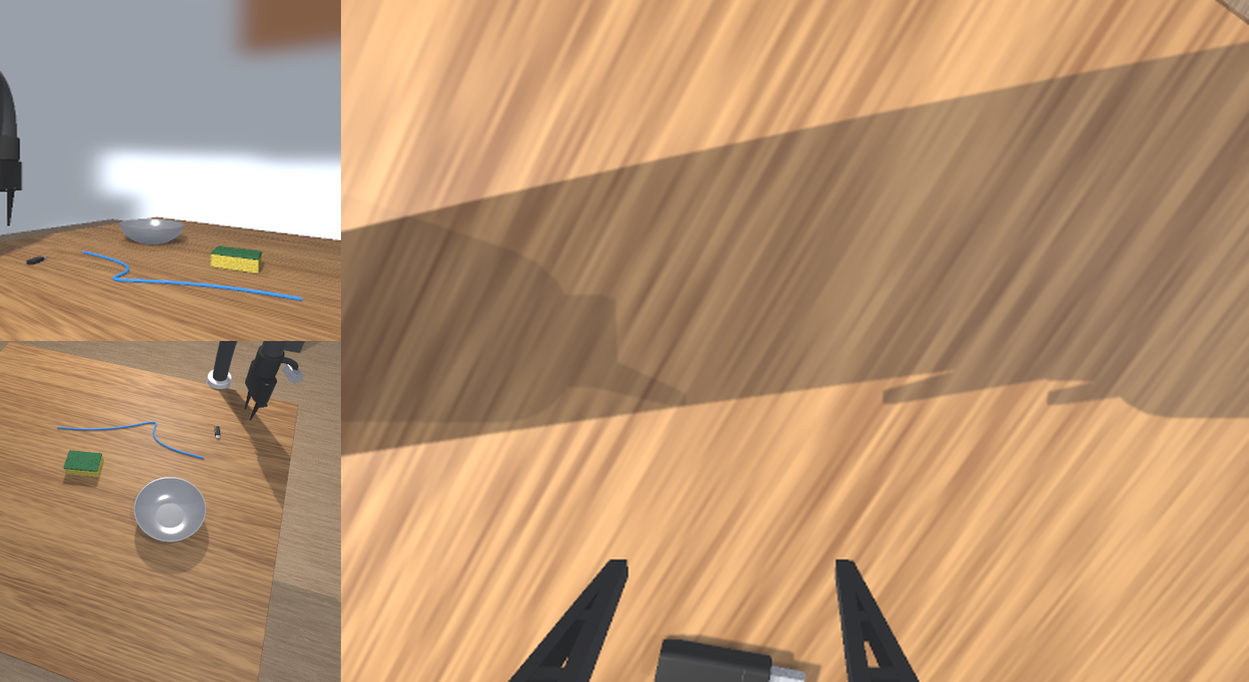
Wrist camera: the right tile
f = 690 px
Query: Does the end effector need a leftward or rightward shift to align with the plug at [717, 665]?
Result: left
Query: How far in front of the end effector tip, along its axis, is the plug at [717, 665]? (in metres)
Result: 0.065
